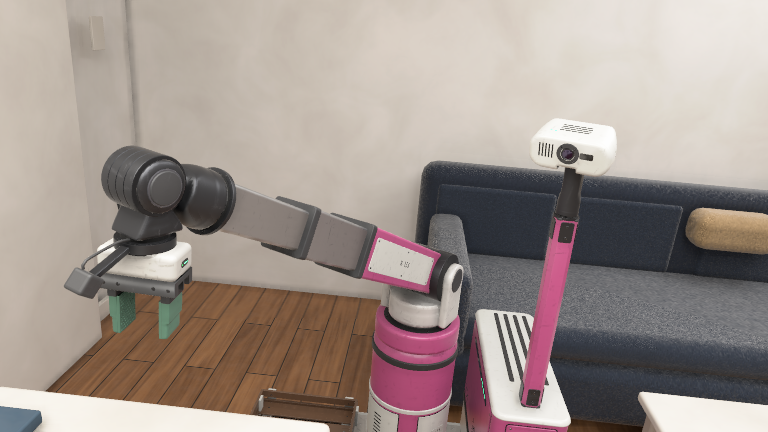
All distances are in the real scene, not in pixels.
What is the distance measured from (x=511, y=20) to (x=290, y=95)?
1156mm

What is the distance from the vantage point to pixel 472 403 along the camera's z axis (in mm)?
1542

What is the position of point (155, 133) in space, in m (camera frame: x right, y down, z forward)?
(-1.229, -0.444, 2.932)

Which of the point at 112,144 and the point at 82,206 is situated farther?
the point at 112,144

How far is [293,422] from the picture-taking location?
1.053 meters

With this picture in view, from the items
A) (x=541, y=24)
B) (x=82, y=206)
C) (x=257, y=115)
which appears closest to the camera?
(x=82, y=206)

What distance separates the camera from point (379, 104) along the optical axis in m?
2.793

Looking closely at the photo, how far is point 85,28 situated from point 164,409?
2038 mm

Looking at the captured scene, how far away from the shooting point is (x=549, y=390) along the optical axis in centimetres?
131.1

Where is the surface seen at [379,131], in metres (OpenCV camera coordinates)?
(-0.023, -0.440, 2.838)

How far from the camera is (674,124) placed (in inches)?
106.97

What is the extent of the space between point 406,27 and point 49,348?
2113mm

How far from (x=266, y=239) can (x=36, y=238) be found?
1.710m

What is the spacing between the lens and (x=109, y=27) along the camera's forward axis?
2.611 metres

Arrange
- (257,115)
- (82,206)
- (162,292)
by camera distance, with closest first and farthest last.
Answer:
(162,292), (82,206), (257,115)

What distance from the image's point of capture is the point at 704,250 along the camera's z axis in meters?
2.662

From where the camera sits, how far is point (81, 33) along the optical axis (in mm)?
2403

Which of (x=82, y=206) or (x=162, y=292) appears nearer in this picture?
(x=162, y=292)

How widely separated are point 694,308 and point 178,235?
8.688 feet

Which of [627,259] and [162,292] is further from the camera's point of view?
[627,259]

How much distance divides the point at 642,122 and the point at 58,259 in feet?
8.975

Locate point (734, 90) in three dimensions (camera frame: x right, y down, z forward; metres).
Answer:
(1.700, -0.609, 2.645)

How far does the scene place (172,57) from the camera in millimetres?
2795
